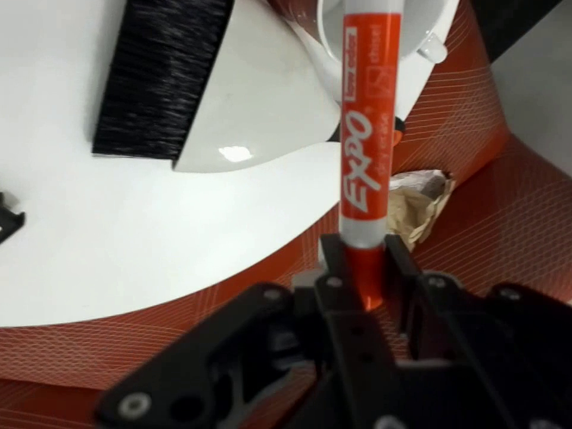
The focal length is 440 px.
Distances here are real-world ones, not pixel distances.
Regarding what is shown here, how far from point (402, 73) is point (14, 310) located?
43.8 centimetres

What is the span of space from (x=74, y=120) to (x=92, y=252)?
14.4cm

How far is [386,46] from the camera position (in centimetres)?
13.5

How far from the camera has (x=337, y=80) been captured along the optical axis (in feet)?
1.287

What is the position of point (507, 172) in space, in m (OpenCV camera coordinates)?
(0.543, -0.103, 1.084)

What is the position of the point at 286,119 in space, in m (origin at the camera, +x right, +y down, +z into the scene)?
(0.000, -0.078, 0.361)

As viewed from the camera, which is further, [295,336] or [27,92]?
[27,92]

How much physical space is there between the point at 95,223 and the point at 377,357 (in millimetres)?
357

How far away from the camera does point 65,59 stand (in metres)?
0.289

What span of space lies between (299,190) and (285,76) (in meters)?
0.159

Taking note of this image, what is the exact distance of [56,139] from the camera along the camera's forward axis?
1.063 ft

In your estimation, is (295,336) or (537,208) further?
(537,208)

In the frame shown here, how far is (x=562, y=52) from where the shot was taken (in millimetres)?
1282

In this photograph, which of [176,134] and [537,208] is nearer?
[176,134]

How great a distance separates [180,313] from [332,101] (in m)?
0.407

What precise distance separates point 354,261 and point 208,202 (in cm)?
29.1

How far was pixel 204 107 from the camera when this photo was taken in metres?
0.325

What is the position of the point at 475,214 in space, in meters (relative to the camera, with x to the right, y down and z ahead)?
(0.461, -0.001, 1.071)

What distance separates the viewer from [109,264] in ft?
1.417

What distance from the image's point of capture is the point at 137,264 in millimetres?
448

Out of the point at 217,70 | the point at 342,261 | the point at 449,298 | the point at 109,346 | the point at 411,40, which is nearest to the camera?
the point at 449,298

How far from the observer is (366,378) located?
82 millimetres

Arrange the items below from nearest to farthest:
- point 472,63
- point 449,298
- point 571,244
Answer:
point 449,298 < point 472,63 < point 571,244
